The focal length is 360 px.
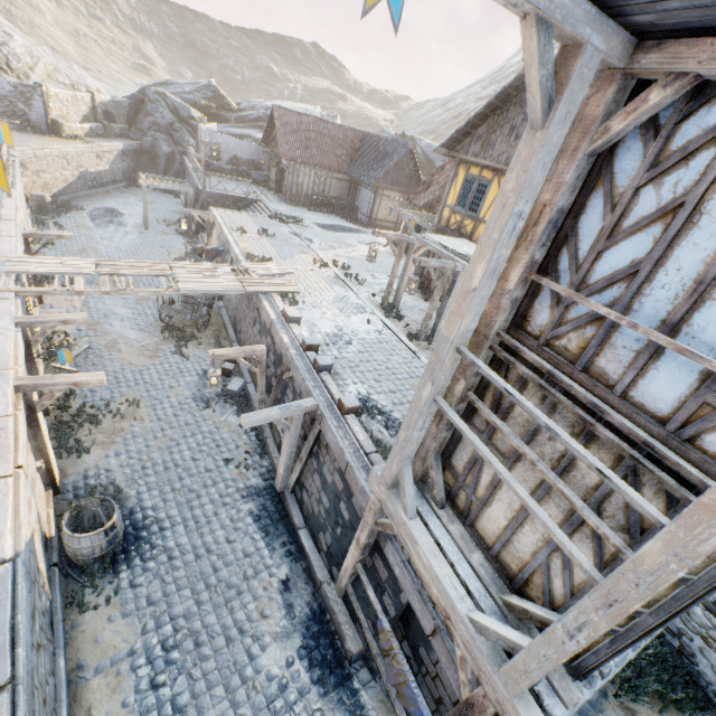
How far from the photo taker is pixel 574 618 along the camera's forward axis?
3.22 m

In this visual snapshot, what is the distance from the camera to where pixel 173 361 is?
45.5ft

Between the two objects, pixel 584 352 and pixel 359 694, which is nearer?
pixel 584 352

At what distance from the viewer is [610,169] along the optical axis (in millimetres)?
3623

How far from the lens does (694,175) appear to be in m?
3.09

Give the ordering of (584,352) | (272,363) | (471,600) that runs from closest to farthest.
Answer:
(584,352) → (471,600) → (272,363)

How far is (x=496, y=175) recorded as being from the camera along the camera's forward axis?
1410 centimetres

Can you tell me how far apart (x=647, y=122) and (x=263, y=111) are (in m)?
48.2

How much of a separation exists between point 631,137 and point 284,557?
31.8 ft

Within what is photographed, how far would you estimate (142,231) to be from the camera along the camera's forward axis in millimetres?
24484

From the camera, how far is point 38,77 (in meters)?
31.2

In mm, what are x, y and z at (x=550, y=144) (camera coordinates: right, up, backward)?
(1776, 1962, -3295)

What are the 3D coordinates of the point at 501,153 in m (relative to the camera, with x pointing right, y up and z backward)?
(5.42, 7.70, -13.51)

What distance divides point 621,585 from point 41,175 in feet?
110

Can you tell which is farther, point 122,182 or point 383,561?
point 122,182

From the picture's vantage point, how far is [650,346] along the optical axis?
11.1 ft

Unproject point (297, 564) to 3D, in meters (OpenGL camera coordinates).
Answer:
(-1.45, -4.91, -8.51)

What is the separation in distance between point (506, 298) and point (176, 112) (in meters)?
43.1

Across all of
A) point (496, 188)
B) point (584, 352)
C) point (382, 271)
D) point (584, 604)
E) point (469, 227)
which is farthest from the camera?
point (382, 271)

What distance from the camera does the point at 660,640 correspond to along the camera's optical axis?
5598mm

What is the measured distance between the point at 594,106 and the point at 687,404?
2.89m

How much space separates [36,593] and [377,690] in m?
5.96

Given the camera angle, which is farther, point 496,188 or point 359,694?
point 496,188
